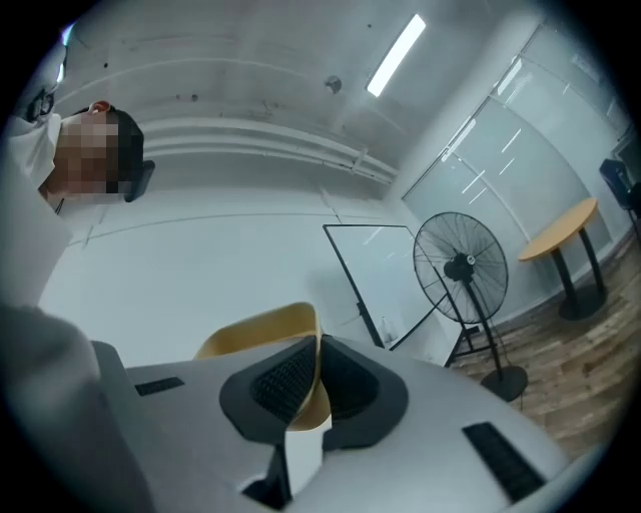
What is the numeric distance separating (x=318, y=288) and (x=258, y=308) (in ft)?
1.48

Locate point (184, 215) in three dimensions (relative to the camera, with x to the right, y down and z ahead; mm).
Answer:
(-1119, -320, 942)

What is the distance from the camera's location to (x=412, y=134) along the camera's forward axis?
6.174ft

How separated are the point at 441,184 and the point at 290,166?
2.26 m

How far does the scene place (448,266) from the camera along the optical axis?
34.87 inches

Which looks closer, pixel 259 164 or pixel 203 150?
pixel 203 150

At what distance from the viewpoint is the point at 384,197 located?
2.60 m

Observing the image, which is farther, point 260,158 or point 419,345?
point 260,158

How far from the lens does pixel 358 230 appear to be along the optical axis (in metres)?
1.20

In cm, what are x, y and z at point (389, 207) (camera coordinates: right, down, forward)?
(121.2, -86.9, 255.4)

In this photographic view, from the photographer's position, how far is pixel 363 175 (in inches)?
81.30

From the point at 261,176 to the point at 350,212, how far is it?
1191 mm

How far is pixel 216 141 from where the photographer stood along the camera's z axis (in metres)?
0.98

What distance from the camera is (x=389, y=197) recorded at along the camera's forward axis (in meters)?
2.52

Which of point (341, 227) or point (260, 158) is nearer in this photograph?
point (341, 227)

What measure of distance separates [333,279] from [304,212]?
767 mm

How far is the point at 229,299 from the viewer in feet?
2.64

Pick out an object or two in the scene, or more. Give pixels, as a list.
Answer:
- tan container (254, 335)
